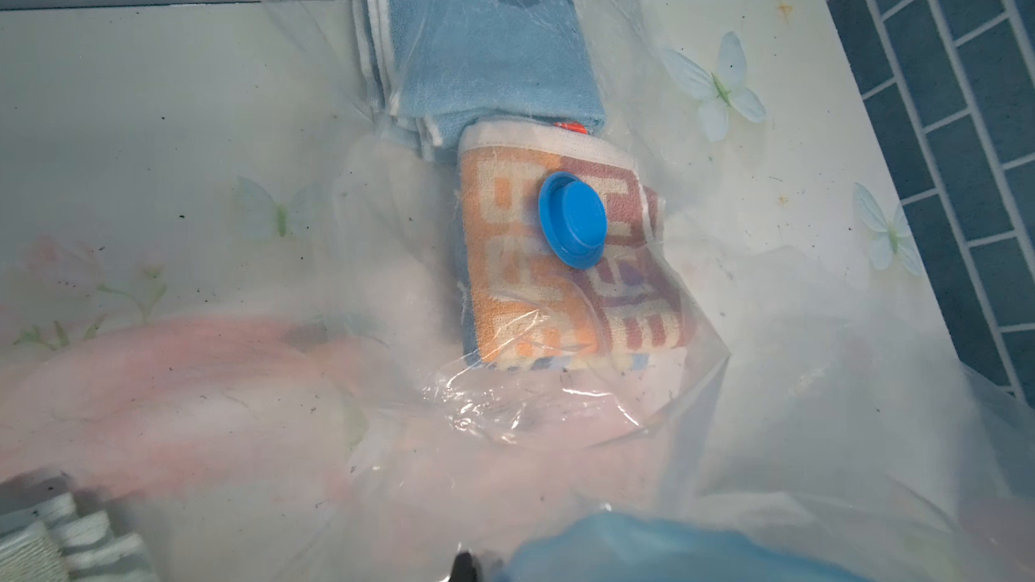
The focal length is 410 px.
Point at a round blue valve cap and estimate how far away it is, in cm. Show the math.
Position in the image: (570, 201)
Endpoints: (565, 172), (582, 269)
Apparent size = sqrt((582 - 565)**2 + (269 - 172)**2) = 98 px
Actual size ~ 5.4 cm
Distance from the camera = focal length * actual size / apparent size = 410 * 5.4 / 98 = 22.6 cm
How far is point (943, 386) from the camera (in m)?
0.415
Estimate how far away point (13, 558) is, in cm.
15.0
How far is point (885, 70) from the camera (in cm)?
45.8
